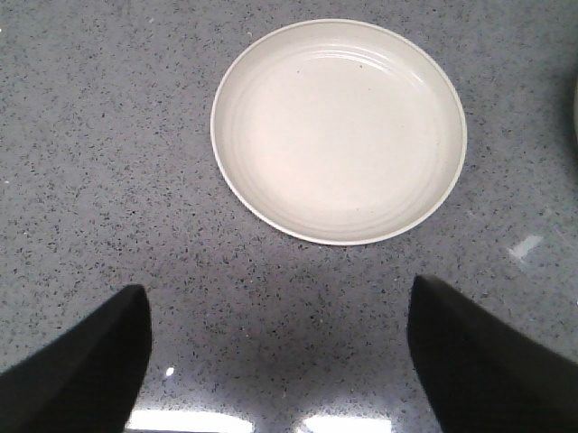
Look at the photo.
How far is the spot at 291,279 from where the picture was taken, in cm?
32.9 cm.

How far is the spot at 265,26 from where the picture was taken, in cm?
41.1 cm.

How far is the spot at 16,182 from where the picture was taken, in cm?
35.6 cm.

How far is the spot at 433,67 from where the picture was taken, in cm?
36.6 cm.

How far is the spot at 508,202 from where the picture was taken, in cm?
35.3 cm.

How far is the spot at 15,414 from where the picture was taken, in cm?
6.5 cm.

